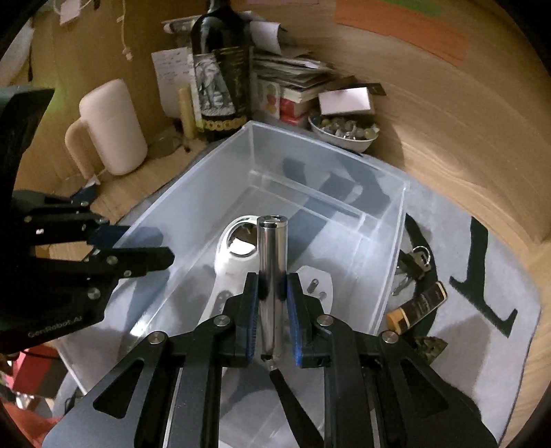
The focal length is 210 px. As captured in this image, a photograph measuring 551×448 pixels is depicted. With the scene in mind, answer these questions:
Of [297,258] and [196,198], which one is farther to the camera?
[297,258]

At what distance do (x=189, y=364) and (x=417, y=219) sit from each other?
0.27 m

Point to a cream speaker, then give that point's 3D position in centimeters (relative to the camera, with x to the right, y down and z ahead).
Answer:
[114, 128], at (-22.1, -14.2, 21.5)

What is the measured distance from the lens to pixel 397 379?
0.04 m

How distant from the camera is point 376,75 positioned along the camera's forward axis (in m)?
0.23

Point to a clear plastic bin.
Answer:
(396, 221)

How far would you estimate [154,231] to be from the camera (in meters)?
0.14

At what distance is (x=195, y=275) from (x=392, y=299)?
7.15 inches

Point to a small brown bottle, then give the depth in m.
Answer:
[417, 307], 0.149 m

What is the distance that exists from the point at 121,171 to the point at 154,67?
19.8cm

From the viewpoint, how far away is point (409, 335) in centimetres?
14.3

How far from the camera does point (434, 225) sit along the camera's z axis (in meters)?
0.21

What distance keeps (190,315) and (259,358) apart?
66 mm

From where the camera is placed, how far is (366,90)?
0.698 feet

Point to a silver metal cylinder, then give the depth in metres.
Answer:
[272,262], 0.107 metres

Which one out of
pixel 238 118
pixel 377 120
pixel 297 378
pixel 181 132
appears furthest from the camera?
pixel 181 132

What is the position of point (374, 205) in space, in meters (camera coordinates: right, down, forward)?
(0.099, -0.022, 0.185)

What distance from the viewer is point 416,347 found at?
0.14 m

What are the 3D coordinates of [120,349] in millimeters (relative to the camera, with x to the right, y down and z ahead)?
(-133, 108, 131)

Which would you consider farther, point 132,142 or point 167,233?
point 132,142

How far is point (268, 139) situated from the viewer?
19.4cm
